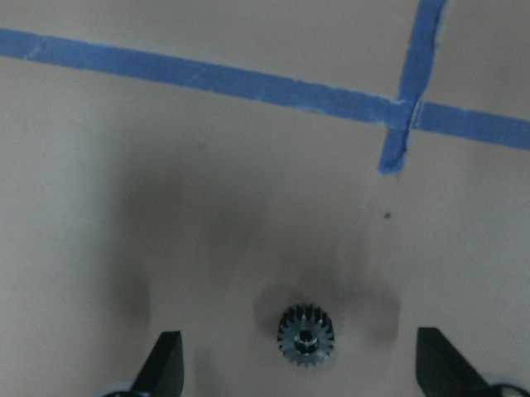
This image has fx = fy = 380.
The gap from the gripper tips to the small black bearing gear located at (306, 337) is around 0.012m.
